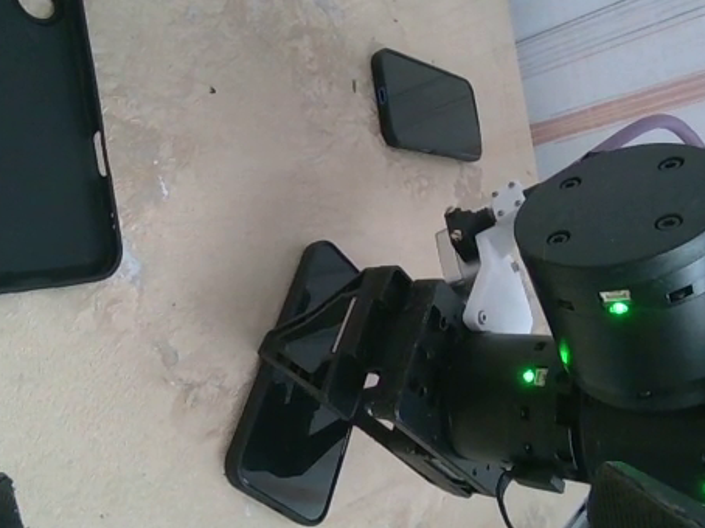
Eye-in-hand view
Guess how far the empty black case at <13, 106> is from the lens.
That's 22.1 centimetres.
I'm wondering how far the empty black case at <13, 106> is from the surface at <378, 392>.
I get 18.0 centimetres.
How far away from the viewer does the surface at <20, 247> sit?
It's roughly 21.4 centimetres from the lens.
